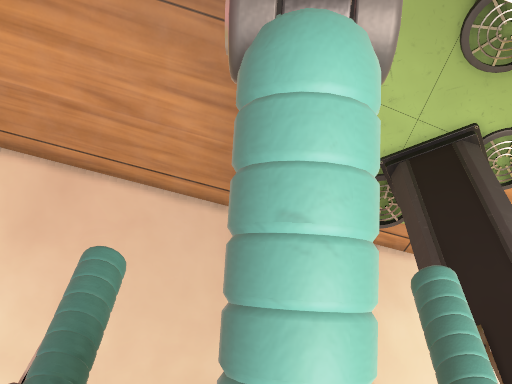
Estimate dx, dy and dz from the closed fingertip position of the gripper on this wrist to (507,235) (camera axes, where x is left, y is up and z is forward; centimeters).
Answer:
(-33.1, -5.8, 51.7)

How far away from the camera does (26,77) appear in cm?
106.6

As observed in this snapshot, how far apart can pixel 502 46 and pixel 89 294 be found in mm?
774

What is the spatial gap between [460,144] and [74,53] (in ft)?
2.583

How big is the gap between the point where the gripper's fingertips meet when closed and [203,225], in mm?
1078

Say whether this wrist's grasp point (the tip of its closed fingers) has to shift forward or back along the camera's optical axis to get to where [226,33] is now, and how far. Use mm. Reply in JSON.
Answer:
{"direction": "back", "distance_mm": 83}

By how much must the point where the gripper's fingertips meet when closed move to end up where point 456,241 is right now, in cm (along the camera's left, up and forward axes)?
(-27.6, -6.9, 54.8)

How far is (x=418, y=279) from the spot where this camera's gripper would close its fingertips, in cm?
5.1

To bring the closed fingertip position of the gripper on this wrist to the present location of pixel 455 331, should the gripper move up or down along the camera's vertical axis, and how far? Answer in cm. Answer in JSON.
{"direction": "down", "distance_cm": 3.6}

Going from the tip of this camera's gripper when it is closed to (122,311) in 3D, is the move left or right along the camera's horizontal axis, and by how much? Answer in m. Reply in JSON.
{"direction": "left", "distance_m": 0.267}

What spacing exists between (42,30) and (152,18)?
23.3cm

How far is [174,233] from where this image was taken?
1.148 m

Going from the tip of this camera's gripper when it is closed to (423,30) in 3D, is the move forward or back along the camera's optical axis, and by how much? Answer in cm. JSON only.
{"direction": "forward", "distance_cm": 59.6}

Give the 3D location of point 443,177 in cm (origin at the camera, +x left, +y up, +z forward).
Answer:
(-30.2, 2.3, 78.0)

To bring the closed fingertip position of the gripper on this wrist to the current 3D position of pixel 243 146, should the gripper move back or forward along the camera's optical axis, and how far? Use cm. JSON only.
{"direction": "back", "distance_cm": 8.8}

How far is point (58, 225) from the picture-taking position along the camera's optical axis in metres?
1.061

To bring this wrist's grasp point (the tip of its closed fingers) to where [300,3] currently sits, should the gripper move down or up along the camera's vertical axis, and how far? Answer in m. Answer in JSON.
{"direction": "up", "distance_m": 0.017}

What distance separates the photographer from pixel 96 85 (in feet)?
3.516

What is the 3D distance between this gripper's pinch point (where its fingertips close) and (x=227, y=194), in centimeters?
112.7

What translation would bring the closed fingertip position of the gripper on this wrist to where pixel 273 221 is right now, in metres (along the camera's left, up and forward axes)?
(0.004, -0.002, -0.092)
